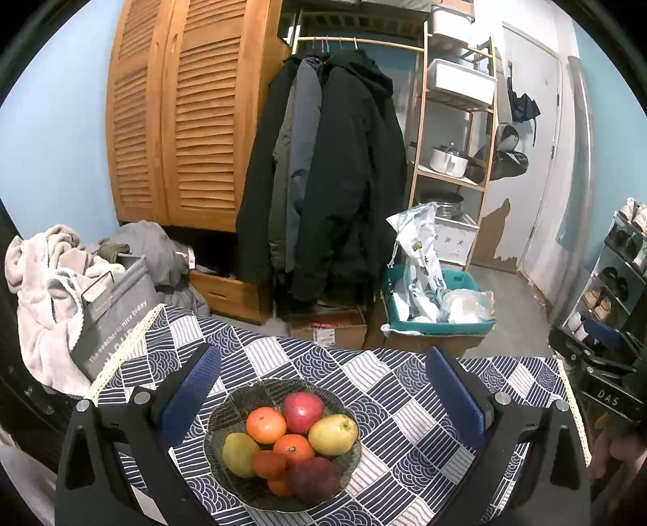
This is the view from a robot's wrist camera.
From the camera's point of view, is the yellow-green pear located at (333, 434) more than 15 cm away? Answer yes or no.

Yes.

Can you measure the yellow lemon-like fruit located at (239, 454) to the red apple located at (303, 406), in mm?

128 mm.

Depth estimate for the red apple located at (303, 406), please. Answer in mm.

346 mm.

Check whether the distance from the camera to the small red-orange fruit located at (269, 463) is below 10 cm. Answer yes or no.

No.

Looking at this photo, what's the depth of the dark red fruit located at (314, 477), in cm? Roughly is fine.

23 cm.

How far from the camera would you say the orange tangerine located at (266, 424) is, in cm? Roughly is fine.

33 cm.

